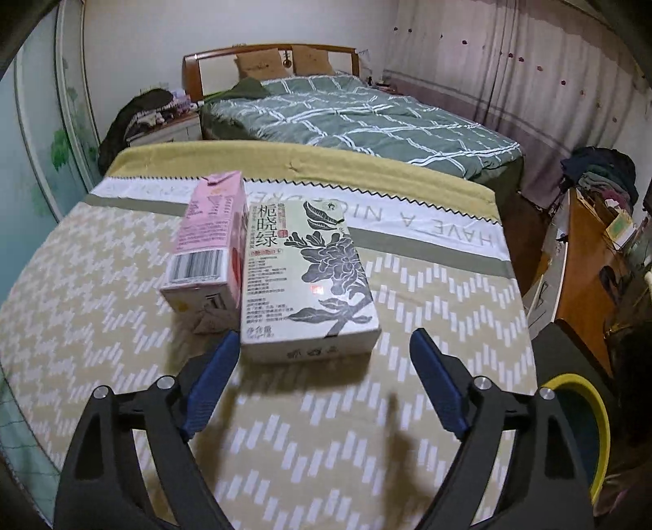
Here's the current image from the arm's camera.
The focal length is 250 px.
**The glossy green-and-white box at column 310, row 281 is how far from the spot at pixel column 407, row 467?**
Around 4.7 inches.

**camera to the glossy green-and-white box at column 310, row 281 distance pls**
The camera is 5.4 inches from the glossy green-and-white box at column 310, row 281.

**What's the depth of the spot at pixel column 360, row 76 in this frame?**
I'd estimate 93.7 inches.

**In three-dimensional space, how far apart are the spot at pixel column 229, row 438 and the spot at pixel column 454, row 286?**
The distance is about 7.4 inches.

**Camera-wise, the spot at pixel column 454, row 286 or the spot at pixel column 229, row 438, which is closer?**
The spot at pixel column 229, row 438 sits closer.

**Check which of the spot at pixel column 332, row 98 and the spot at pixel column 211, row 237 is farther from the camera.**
The spot at pixel column 332, row 98, I'd say.

